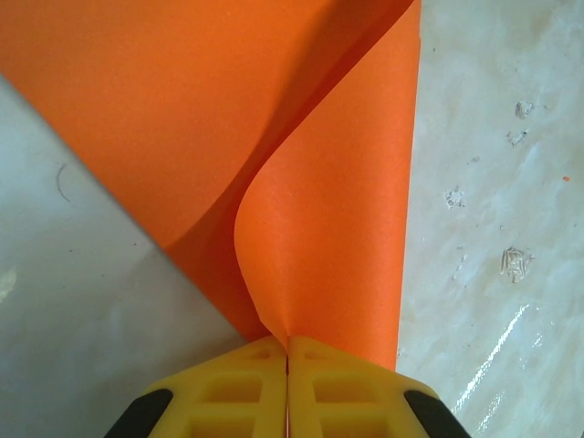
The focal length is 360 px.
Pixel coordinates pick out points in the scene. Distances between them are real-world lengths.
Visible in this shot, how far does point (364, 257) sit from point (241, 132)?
0.153 feet

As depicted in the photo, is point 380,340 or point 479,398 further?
point 479,398

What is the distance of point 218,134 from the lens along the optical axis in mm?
83

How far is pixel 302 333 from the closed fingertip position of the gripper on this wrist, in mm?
6

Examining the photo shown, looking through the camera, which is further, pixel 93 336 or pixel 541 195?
pixel 541 195

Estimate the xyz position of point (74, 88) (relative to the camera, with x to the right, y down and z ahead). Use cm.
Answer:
(-4.2, -2.6, 7.0)

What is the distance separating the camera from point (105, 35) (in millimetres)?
71

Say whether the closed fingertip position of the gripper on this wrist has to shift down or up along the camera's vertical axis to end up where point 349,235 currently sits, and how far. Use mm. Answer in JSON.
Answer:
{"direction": "up", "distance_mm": 31}

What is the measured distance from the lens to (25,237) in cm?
6.9

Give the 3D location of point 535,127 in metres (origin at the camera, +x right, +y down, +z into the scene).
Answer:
(0.094, -0.036, 0.134)

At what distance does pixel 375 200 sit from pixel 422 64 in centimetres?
4.6

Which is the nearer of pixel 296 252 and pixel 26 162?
pixel 26 162

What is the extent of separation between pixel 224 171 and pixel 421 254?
6.8cm

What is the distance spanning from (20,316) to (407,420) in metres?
0.07

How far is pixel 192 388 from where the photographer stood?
0.06 m

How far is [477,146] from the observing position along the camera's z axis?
12.1 cm

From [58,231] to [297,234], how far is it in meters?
0.05

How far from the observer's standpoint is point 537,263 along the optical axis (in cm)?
14.1

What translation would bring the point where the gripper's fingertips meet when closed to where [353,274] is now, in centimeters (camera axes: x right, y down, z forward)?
(1.8, -2.0, 0.4)

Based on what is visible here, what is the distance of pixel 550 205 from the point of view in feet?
0.47

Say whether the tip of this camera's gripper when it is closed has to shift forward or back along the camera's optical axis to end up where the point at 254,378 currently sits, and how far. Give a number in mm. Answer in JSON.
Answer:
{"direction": "back", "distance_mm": 24}

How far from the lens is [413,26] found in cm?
10.4

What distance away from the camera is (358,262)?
9.8 centimetres

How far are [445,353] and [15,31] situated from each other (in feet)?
0.47

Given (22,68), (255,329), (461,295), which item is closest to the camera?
(22,68)

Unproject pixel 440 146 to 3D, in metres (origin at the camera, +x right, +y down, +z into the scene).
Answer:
(0.049, -0.024, 0.114)

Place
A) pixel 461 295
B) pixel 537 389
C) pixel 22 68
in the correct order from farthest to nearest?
pixel 537 389
pixel 461 295
pixel 22 68
